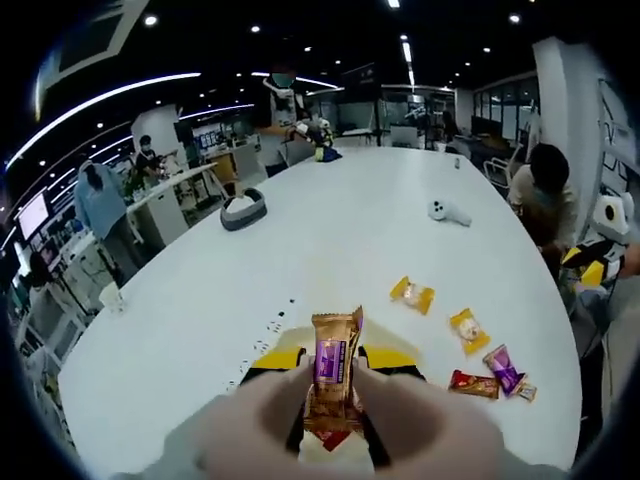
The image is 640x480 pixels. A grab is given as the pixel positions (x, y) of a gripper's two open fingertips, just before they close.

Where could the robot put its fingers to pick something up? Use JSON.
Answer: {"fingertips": [[389, 307], [411, 278]]}

